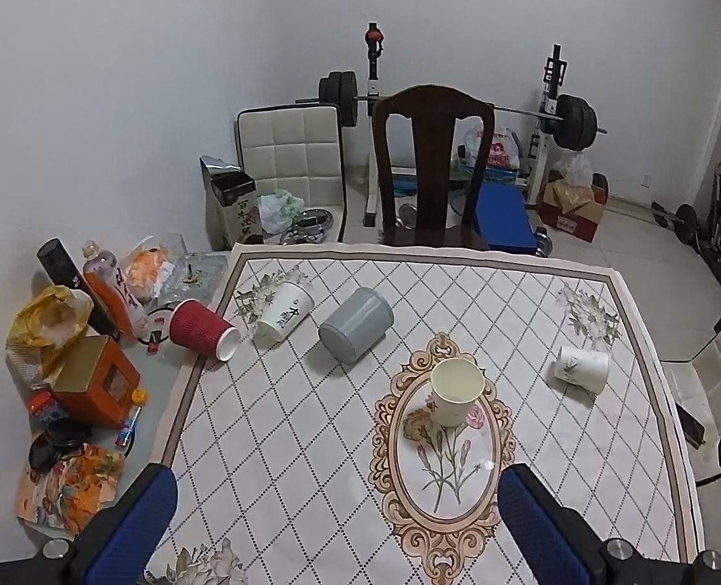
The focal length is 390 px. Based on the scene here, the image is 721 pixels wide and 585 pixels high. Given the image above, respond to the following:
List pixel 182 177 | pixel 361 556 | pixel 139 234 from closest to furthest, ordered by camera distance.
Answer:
pixel 361 556 < pixel 139 234 < pixel 182 177

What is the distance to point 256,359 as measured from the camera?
0.64m

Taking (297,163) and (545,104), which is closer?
(297,163)

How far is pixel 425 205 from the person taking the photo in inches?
55.86

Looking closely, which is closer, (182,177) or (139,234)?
(139,234)

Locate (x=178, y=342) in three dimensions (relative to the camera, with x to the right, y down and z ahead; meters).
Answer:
(-0.317, 0.081, 0.622)

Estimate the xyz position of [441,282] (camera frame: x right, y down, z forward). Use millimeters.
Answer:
(162, -22, 767)

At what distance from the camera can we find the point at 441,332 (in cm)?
67.7

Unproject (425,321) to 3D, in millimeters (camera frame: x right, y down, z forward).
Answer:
(117, 51, 697)

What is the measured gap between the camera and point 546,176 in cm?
219.7

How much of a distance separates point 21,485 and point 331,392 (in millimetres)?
606

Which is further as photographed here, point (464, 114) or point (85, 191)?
point (464, 114)

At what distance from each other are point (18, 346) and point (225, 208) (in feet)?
2.71

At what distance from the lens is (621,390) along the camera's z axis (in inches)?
22.65

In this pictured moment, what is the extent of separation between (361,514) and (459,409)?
0.634ft

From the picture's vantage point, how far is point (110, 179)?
28.25 inches

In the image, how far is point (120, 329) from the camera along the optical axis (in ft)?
2.14

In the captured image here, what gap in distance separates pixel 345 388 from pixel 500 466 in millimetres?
268

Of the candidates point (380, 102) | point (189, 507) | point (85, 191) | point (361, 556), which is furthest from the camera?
point (380, 102)

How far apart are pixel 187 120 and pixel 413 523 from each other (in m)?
1.18

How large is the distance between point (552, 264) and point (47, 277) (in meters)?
1.05

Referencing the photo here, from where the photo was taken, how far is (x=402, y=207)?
222.7cm

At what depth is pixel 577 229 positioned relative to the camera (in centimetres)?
213.1
